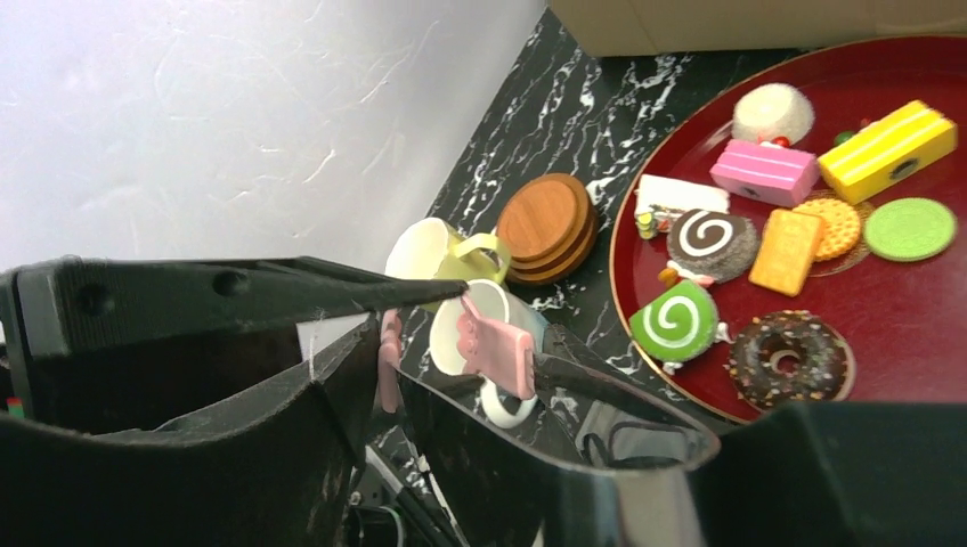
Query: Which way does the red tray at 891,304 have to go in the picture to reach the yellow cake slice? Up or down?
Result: up
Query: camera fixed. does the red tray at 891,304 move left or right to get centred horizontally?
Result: left
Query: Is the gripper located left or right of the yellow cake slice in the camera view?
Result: left
